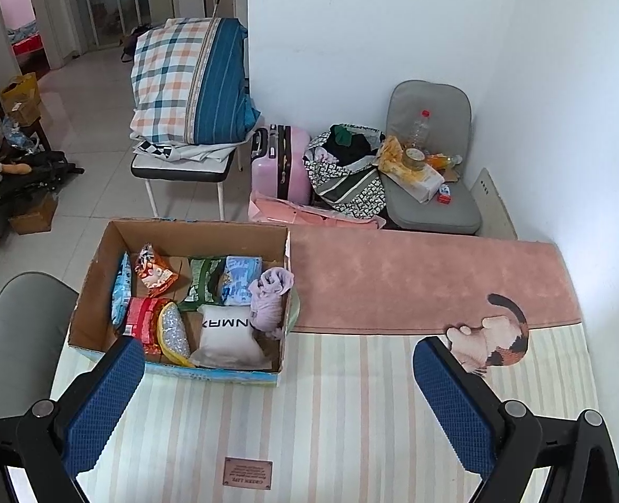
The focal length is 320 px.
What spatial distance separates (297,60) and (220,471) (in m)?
1.302

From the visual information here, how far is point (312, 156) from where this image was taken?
123.3cm

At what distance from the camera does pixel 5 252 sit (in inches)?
52.31

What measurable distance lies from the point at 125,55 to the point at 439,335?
159.79 inches

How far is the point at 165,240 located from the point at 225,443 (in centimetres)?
38.7

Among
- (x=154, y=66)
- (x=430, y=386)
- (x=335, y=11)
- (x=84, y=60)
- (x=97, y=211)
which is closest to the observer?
(x=430, y=386)

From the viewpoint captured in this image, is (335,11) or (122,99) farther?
(122,99)

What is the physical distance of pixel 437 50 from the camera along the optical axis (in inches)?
40.53

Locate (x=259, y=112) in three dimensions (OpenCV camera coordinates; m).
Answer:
(-0.200, -0.583, 1.267)

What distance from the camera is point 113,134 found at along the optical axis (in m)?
2.022

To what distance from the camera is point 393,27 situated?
38.40 inches

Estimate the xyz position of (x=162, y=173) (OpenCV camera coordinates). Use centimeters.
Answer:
(-59.9, -32.4, 121.6)

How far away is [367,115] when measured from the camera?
4.288 ft

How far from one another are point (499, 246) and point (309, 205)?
2.554ft

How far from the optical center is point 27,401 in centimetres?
38.8

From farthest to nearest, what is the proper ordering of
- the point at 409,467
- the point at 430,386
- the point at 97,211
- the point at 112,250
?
the point at 97,211 → the point at 112,250 → the point at 409,467 → the point at 430,386

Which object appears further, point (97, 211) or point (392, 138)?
point (97, 211)

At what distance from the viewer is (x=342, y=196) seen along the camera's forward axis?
124.3 cm

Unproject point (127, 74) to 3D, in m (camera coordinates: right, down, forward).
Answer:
(-1.869, -1.880, 2.652)

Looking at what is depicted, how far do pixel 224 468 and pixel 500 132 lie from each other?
138.3 cm

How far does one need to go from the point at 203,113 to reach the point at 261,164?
313 millimetres

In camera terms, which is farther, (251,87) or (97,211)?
(97,211)

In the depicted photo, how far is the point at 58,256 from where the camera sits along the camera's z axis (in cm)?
137.9
